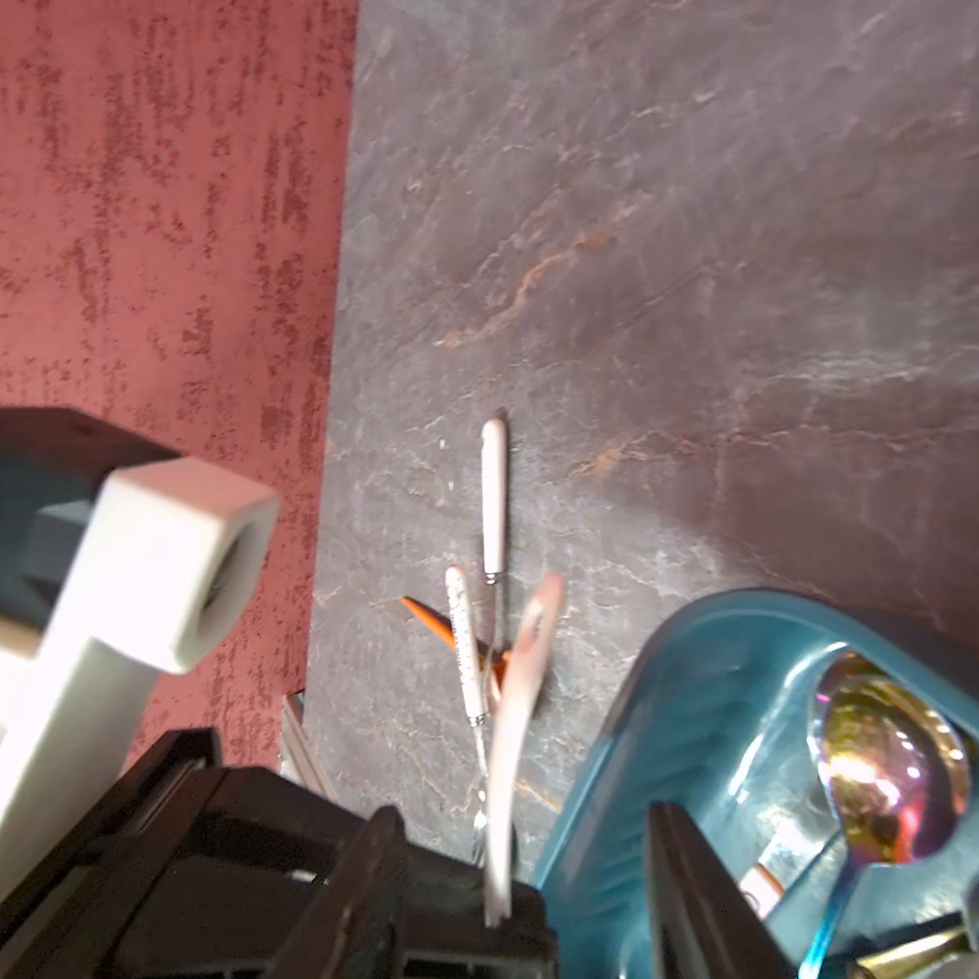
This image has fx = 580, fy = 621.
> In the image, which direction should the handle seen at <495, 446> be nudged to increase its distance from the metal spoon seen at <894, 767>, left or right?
left
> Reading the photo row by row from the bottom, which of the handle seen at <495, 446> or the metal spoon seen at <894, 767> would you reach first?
the metal spoon
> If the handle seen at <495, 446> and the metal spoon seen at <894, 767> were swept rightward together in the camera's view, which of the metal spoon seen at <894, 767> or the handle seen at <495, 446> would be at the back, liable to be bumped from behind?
the handle
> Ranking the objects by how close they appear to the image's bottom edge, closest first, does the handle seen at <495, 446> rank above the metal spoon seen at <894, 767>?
no
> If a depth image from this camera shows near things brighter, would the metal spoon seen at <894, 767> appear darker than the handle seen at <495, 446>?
no
